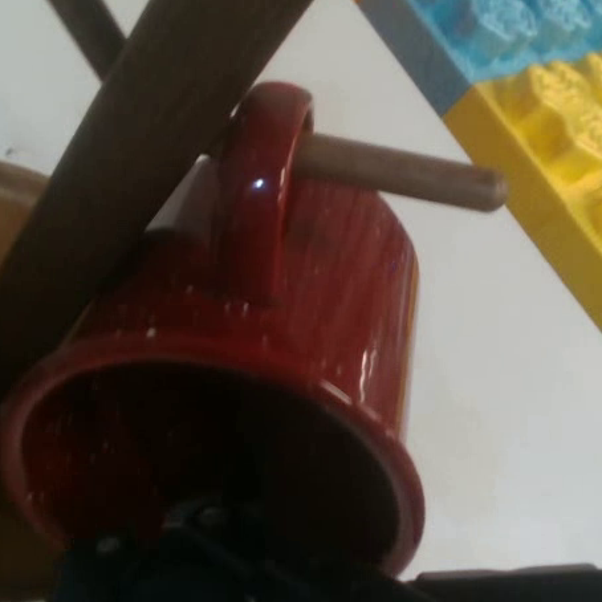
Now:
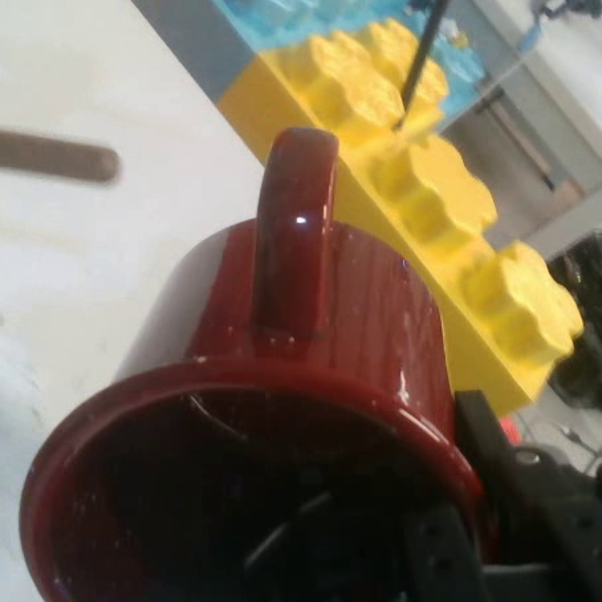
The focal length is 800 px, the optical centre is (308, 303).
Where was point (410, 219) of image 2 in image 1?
out of view
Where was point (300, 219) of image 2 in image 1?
moved
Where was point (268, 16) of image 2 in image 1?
[486, 46]
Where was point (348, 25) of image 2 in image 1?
[562, 56]
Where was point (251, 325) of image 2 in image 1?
moved
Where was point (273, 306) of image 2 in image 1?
moved
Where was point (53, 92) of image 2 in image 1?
hidden
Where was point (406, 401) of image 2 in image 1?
moved
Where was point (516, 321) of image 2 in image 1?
out of view
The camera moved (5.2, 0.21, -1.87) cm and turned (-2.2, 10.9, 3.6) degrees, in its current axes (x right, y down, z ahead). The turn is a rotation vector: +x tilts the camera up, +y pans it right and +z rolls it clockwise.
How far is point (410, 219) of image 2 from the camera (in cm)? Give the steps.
In image 1: out of view, so can't triangulate
Depth ≈ 91.8 cm
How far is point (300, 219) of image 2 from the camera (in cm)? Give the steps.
In image 1: it moved, so can't triangulate
Depth ≈ 13.2 cm
